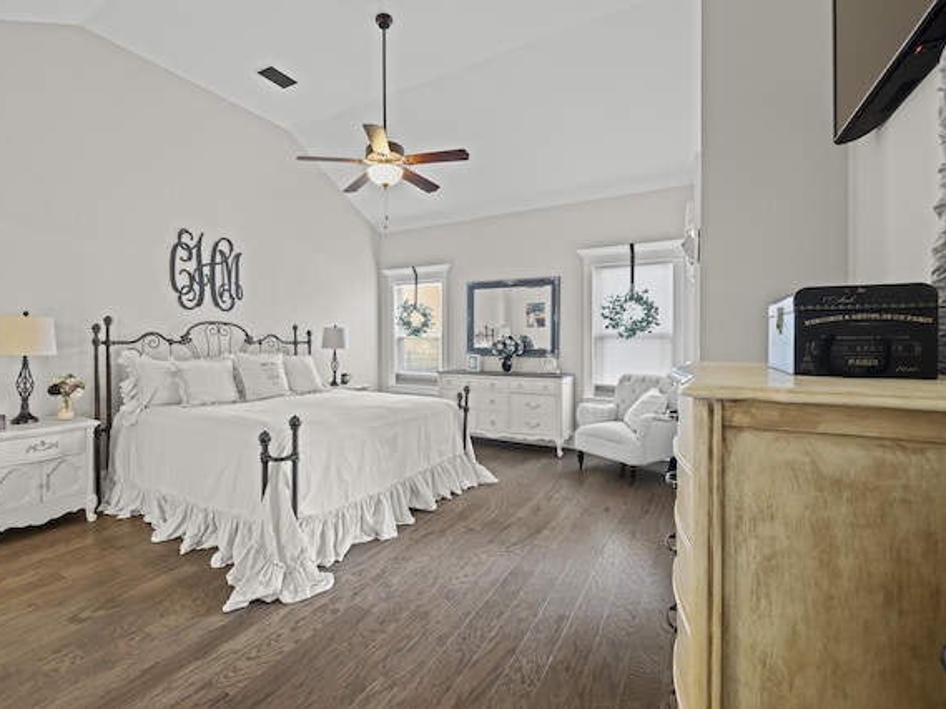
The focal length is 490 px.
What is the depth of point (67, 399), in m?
3.596
